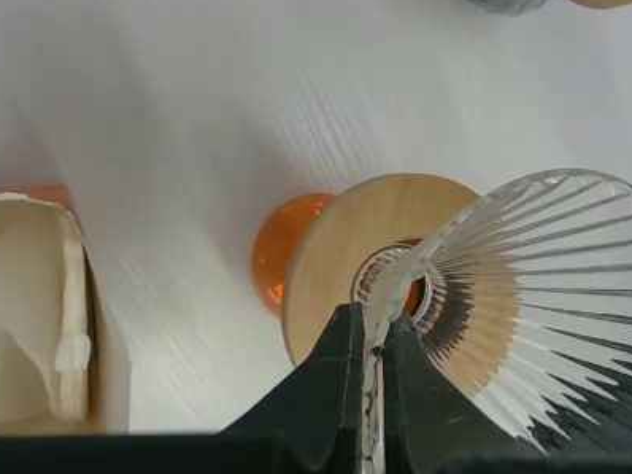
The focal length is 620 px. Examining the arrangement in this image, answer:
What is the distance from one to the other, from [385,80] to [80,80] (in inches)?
7.33

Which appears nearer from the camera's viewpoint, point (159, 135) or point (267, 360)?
point (159, 135)

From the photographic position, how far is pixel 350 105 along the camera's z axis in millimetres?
407

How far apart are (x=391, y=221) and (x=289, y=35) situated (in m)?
0.17

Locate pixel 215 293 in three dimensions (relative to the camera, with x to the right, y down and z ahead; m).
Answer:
(-0.062, 0.035, 0.393)

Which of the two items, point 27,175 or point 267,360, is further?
point 267,360

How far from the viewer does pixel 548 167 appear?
0.47m

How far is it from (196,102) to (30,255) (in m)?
0.16

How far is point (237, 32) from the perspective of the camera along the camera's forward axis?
1.239 feet

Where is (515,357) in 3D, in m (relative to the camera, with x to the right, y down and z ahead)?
(0.073, 0.044, 0.220)

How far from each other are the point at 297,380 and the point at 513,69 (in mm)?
403

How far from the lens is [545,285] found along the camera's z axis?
0.22 metres

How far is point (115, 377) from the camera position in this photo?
0.863ft

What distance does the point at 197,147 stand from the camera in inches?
14.91

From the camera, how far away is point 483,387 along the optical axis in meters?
0.22

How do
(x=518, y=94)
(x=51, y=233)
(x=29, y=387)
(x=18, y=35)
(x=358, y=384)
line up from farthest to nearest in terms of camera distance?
(x=518, y=94), (x=18, y=35), (x=29, y=387), (x=51, y=233), (x=358, y=384)

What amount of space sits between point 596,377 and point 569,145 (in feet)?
1.00

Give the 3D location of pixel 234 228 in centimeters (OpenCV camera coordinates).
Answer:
(-5.0, -0.5, 39.2)

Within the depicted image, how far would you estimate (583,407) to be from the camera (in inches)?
8.12

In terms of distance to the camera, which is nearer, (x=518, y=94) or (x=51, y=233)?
(x=51, y=233)

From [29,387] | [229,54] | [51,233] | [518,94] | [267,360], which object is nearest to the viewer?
[51,233]

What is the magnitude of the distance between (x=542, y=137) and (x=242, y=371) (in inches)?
10.98

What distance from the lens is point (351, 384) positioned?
97 millimetres
